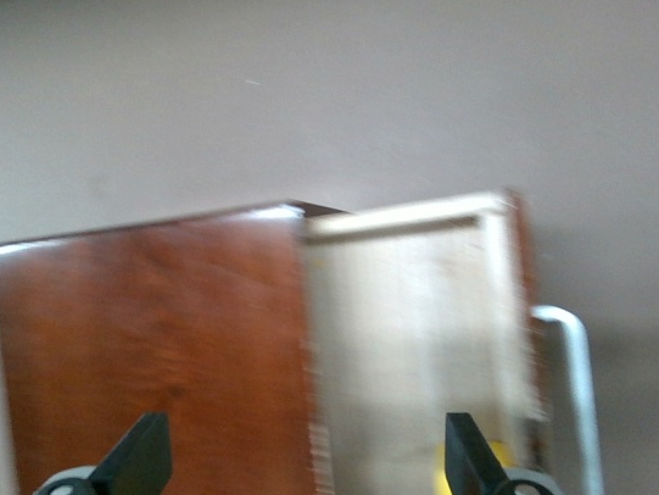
camera to the bar near <584, 395> distance pls
I need it in cm. Use a full sentence. -> The bar near <584, 395> is at a depth of 44.5 centimeters.
How far is pixel <375, 473> from where the picture was taken? I need it in cm. Use a full sentence. -> In camera coordinates, pixel <375, 473> has a depth of 35.1 centimeters.
So how far away from us is pixel <71, 354> in this picture? I need it in cm. Use a full sentence. -> Relative to the camera, pixel <71, 354> sits at a depth of 33.9 centimeters.
What distance is pixel <119, 413> from the camera at? I need it in cm. Use a full sentence. -> Pixel <119, 413> appears at a camera distance of 32.9 centimeters.
What's the camera's distance to pixel <88, 212>? I need it in cm. Use a full sentence. -> Pixel <88, 212> sits 57.8 centimeters from the camera.
I want to know how far pixel <169, 268> is from the camera. I need it in cm. Use a full sentence. -> Looking through the camera, pixel <169, 268> is about 31.7 centimeters away.
